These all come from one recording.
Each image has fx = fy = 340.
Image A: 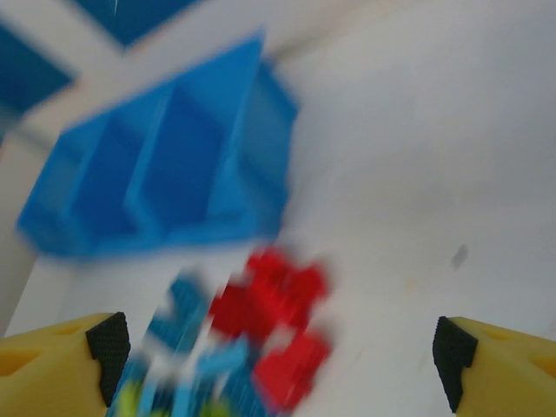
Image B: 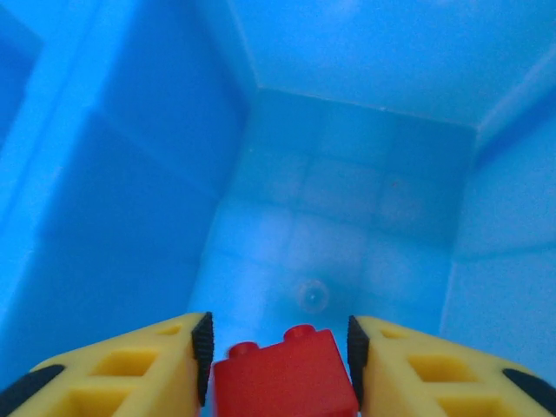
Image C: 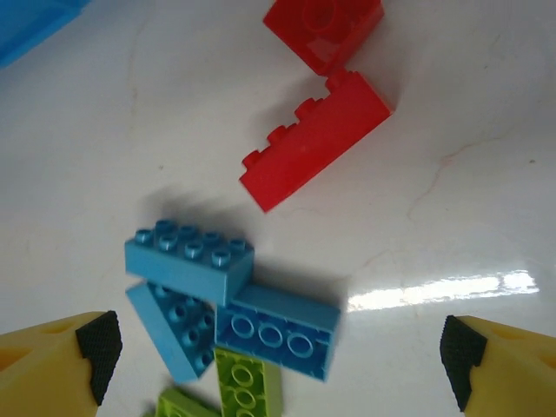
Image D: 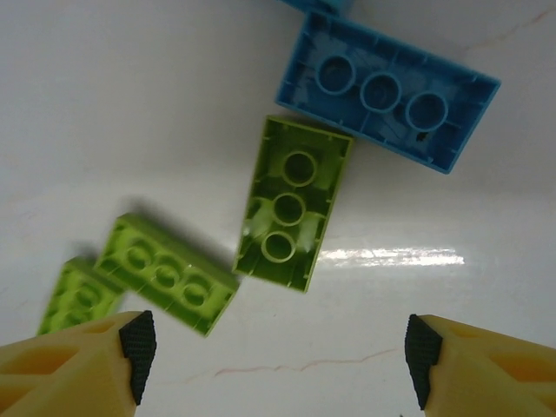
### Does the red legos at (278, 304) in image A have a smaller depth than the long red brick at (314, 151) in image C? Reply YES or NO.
NO

